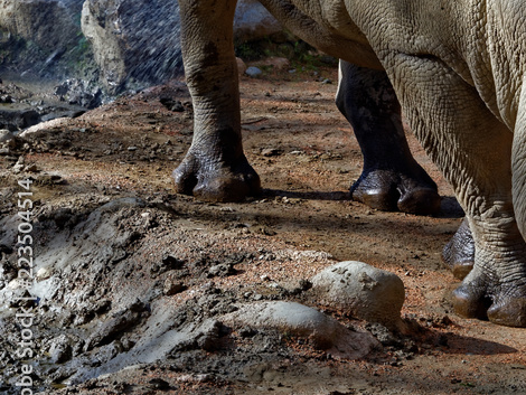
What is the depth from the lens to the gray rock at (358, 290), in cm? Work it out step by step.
Edges: (311, 279), (400, 311)
True size across the view ~ 30.7 cm
Apparent size = sqrt((400 - 311)**2 + (311 - 279)**2) = 95 px
Focal length ~ 2570 px
Depth = focal length * true size / apparent size = 2570 * 30.7 / 95 = 830.5 cm
